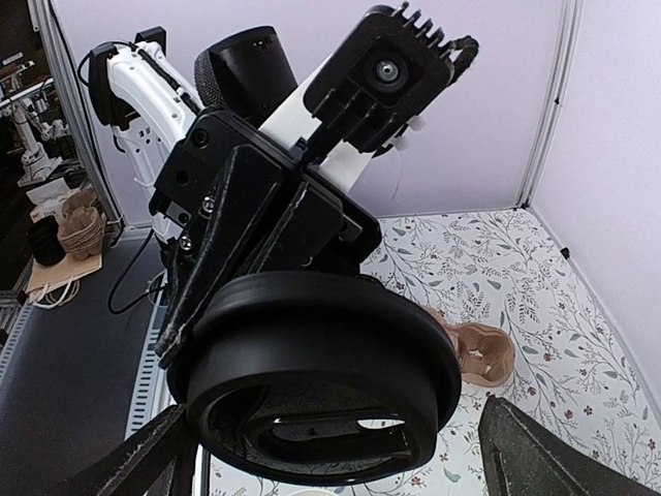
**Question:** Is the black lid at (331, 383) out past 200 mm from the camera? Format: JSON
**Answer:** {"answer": false}

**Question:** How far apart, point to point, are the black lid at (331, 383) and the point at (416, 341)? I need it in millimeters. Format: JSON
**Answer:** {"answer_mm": 24}

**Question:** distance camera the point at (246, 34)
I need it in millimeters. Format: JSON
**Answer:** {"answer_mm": 180}

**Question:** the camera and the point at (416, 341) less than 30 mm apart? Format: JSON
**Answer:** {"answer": false}

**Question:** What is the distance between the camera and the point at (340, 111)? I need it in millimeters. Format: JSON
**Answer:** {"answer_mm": 121}

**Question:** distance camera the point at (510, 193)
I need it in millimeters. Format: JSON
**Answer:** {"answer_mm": 826}

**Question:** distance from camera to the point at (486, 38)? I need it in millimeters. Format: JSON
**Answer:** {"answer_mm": 563}

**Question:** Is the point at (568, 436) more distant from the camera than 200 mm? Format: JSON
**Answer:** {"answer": true}

